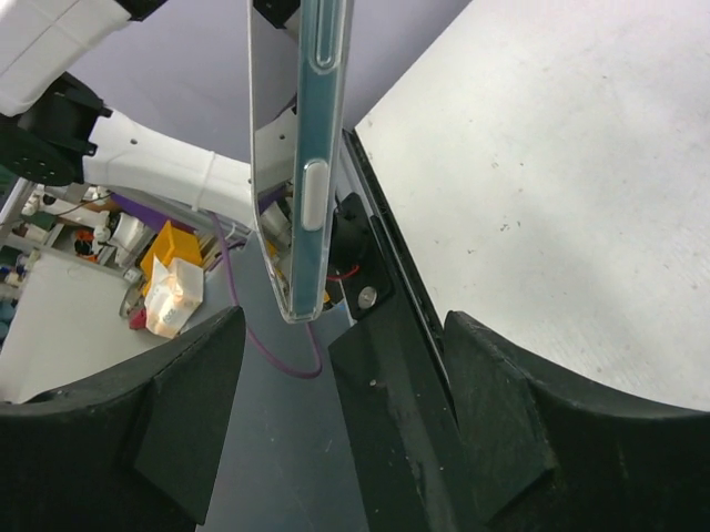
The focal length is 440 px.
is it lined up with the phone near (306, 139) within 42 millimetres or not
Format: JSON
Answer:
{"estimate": false}
